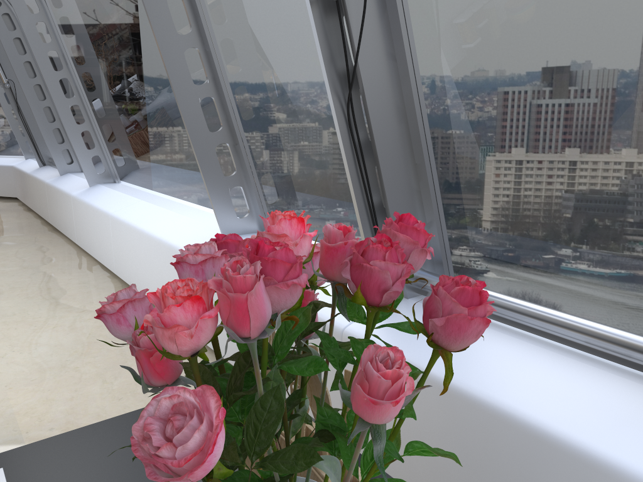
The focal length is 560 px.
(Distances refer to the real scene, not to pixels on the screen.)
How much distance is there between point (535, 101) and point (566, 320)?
0.74 m

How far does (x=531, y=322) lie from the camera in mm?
2004

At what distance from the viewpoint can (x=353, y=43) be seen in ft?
6.66

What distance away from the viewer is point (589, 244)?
1.85 meters

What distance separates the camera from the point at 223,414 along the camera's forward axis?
335 millimetres

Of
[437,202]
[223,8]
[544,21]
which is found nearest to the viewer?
[544,21]

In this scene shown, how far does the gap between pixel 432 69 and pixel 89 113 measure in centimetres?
520

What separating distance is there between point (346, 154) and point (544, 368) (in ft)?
3.47

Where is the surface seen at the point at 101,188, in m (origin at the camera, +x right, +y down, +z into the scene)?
(-2.45, -0.58, 6.21)

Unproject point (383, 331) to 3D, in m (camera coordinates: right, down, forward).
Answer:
(0.26, 0.37, 2.27)

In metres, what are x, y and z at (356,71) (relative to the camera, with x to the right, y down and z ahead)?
(0.13, -0.63, 2.08)

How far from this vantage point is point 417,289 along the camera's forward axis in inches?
97.2

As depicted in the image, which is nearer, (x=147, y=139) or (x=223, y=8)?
(x=223, y=8)

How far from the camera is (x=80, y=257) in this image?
6116 millimetres

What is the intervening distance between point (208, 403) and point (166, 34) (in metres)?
3.25

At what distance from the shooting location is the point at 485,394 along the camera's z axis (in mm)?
1804

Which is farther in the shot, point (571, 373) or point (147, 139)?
point (147, 139)

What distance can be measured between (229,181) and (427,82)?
5.96ft

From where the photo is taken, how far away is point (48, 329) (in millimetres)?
4083

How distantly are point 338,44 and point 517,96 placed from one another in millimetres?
685

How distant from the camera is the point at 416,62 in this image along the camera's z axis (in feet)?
6.95

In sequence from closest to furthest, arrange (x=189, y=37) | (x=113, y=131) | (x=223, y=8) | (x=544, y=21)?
(x=544, y=21) < (x=223, y=8) < (x=189, y=37) < (x=113, y=131)

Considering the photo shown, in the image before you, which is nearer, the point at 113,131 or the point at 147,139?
the point at 147,139
